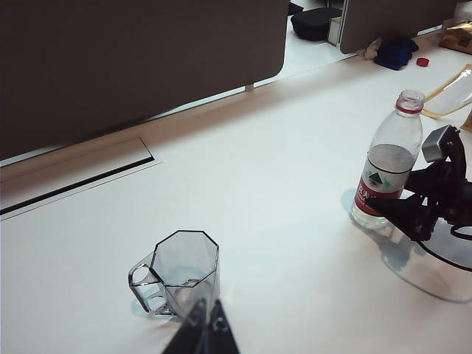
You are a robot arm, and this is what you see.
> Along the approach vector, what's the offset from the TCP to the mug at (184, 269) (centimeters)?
Still 28.4 centimeters.
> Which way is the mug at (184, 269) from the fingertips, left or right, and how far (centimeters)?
My estimate is 7.4 centimeters to the left.
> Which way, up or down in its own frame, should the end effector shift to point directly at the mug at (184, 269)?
Shift down.
